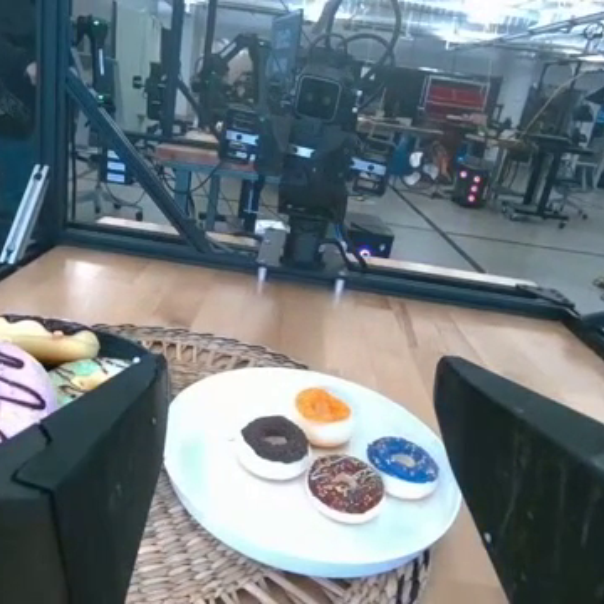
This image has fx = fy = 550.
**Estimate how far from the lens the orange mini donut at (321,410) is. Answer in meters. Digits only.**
0.396

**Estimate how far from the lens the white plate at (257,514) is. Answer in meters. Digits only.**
0.315

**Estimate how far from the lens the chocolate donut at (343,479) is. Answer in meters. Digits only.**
0.339

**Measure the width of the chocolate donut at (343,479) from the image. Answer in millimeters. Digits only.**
48

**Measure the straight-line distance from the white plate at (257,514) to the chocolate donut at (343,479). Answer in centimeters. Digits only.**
6.0

